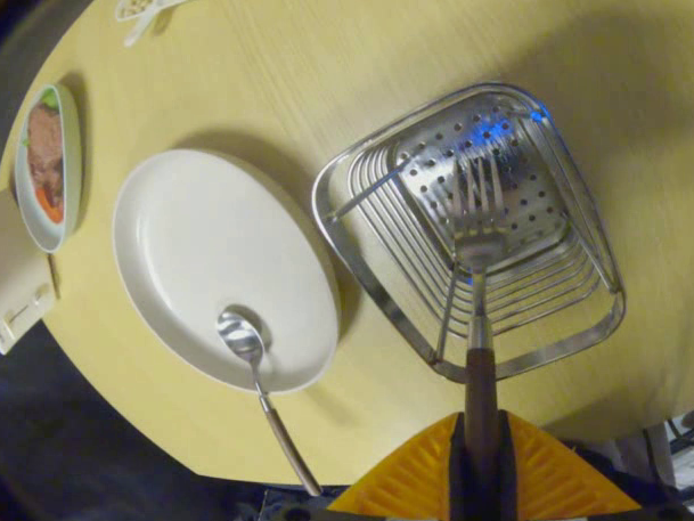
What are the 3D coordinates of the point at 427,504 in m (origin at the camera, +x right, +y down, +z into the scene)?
(0.014, 0.072, 0.076)

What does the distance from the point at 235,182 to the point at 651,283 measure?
27.9 cm

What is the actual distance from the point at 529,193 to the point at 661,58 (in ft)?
0.409

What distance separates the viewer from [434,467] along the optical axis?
94mm

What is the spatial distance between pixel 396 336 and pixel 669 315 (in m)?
0.197

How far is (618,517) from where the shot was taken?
1.77 inches

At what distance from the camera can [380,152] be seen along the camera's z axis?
20.2cm

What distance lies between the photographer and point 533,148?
0.549 ft

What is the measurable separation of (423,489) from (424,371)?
0.186 m

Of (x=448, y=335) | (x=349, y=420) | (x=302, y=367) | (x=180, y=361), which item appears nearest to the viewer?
(x=448, y=335)

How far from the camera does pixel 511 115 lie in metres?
0.164

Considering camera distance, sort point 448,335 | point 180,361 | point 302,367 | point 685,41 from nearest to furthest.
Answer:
point 685,41, point 448,335, point 302,367, point 180,361

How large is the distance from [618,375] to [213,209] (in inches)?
12.99

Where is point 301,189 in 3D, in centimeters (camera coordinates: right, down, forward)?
(-3.1, -5.0, 23.2)

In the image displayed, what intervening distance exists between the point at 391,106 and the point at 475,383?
0.544ft

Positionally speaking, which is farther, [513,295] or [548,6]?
[513,295]

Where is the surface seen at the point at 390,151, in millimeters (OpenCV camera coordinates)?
(20, -69, 199)

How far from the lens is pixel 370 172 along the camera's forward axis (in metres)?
0.209

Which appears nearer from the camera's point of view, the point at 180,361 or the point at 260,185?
the point at 260,185

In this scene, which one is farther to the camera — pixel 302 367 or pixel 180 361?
pixel 180 361

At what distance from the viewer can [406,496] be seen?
0.267ft

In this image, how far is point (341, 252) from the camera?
234 millimetres

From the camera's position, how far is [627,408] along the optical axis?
22.5cm
